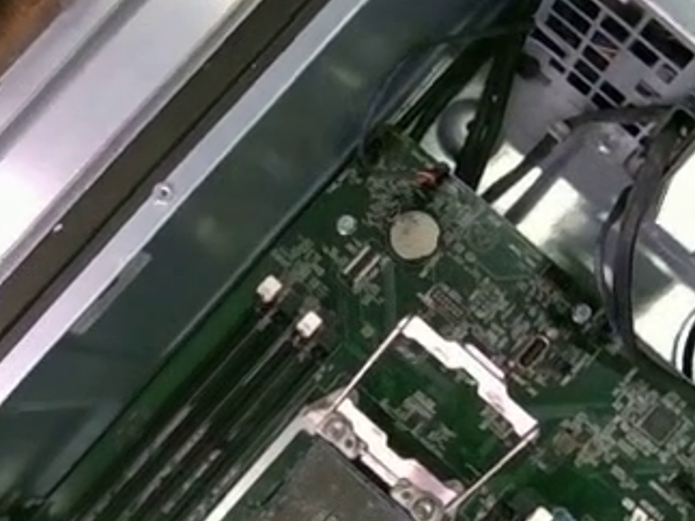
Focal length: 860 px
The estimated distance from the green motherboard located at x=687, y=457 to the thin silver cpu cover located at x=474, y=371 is nine centimetres.
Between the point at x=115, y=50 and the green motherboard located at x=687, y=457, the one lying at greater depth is the point at x=115, y=50.
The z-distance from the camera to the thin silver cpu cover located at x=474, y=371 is thirty-four centimetres.
